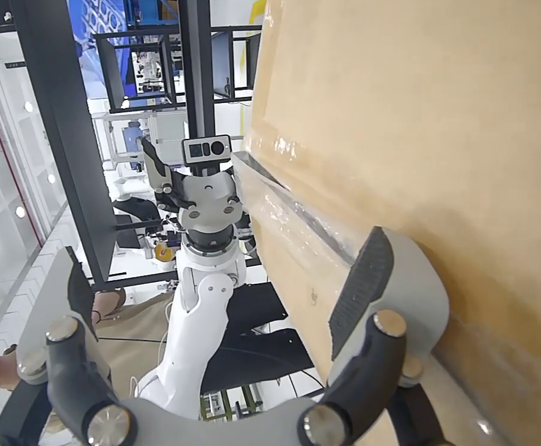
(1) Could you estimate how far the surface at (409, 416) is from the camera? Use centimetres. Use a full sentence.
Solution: From the viewpoint of this photo, the surface at (409, 416) is 7.4 centimetres away.
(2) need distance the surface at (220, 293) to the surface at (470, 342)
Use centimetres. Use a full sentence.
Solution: Measured point to point, the surface at (220, 293) and the surface at (470, 342) are 36.3 centimetres apart.
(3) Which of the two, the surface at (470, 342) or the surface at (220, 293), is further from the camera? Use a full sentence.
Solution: Of the surface at (470, 342) and the surface at (220, 293), the more remote from the camera is the surface at (220, 293).
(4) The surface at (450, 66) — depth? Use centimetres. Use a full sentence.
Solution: Seen from the camera, the surface at (450, 66) lies at a depth of 8.5 centimetres.
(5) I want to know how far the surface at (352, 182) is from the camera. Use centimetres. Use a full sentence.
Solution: The photo places the surface at (352, 182) at a depth of 12.9 centimetres.
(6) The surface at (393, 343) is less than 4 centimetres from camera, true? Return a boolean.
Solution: false
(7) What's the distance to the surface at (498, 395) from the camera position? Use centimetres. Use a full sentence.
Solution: From the viewpoint of this photo, the surface at (498, 395) is 8.3 centimetres away.
